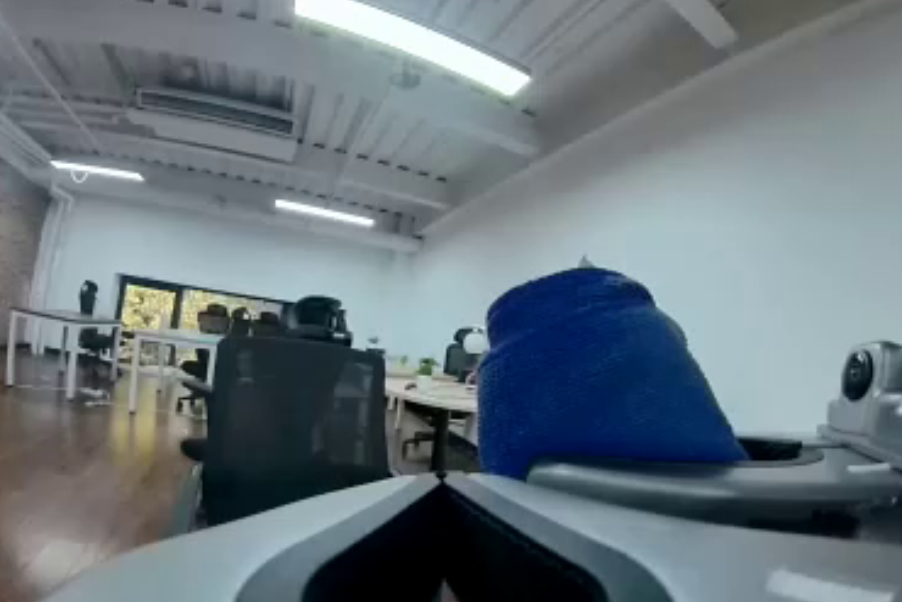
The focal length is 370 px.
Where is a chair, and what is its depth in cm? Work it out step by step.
Location: (293, 415)
Endpoints: (207, 426), (384, 377)
Span in the image = √((384 - 207)² + (426 - 377)²) = 184 px
Physical span ≈ 50.2 cm
Depth = focal length × physical span / span in the image = 370 × 50.2 / 184 = 100.9 cm
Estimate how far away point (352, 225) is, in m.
5.25
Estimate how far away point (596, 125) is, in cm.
232.5
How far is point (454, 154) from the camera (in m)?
3.82
